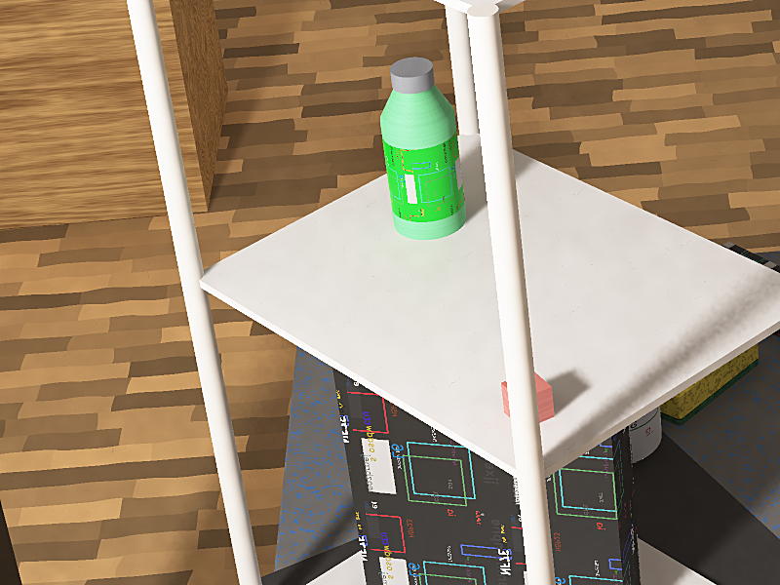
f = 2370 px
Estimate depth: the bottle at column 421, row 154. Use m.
Approx. 1.66 metres.
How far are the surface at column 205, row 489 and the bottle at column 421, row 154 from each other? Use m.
Approx. 1.52 metres.
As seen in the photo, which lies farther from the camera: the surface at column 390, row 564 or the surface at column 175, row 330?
The surface at column 175, row 330.
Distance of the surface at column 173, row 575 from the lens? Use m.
Approx. 2.96 metres.
